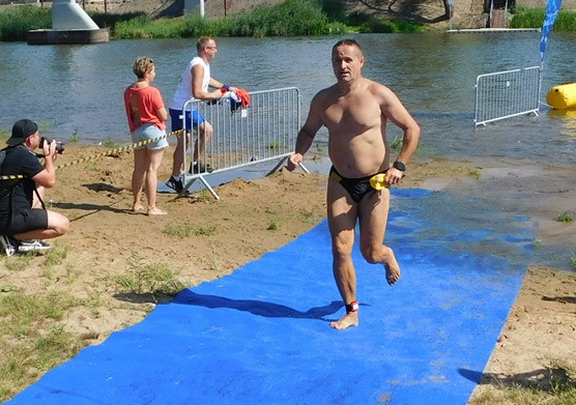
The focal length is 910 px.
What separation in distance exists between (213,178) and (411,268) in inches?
208

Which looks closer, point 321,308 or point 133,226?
point 321,308

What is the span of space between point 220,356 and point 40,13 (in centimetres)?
7387

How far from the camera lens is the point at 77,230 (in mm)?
9316

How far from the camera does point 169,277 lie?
776cm

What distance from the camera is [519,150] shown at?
15.7m

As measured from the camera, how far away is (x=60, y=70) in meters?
41.1

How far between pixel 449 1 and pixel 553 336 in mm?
66922

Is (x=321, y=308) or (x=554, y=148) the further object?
(x=554, y=148)

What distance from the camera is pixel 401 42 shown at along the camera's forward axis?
5533 centimetres

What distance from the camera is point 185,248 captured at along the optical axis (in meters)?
8.87

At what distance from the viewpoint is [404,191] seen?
39.7ft

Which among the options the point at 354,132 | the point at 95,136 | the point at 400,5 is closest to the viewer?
the point at 354,132

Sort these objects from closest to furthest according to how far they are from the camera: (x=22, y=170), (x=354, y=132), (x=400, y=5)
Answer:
(x=354, y=132), (x=22, y=170), (x=400, y=5)

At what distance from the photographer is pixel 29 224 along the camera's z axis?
803 centimetres

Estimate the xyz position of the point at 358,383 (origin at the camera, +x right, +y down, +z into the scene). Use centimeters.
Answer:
(43, 109, 553)

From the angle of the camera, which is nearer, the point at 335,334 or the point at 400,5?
the point at 335,334

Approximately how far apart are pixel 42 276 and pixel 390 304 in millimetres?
2838

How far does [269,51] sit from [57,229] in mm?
43025

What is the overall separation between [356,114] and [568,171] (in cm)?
810

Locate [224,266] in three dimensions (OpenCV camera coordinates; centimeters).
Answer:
(-58, 58, 831)

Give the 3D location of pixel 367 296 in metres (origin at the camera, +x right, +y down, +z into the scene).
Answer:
(0.63, 0.75, 7.30)

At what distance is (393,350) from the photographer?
6116 millimetres
